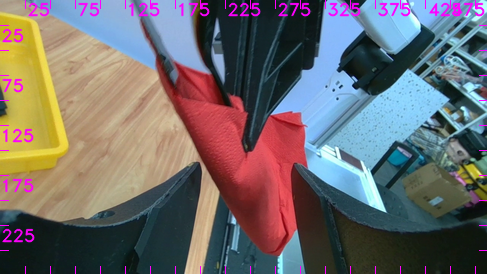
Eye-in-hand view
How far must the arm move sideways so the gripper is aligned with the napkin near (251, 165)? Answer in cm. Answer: 0.3 centimeters right
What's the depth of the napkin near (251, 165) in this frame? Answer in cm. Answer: Approx. 14.0 centimeters
